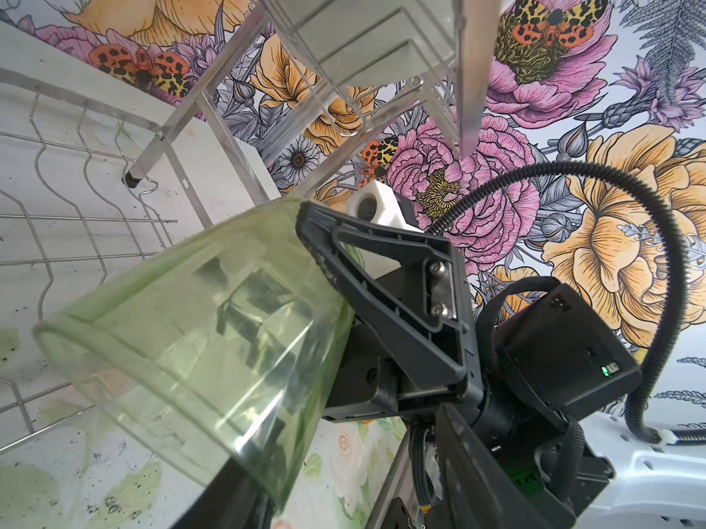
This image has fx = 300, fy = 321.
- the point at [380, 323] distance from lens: 4.4 inches
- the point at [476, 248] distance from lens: 24.3 inches
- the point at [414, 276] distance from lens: 5.5 inches
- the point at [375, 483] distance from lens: 17.6 inches
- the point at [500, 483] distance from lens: 2.6 inches
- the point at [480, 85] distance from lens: 4.5 inches
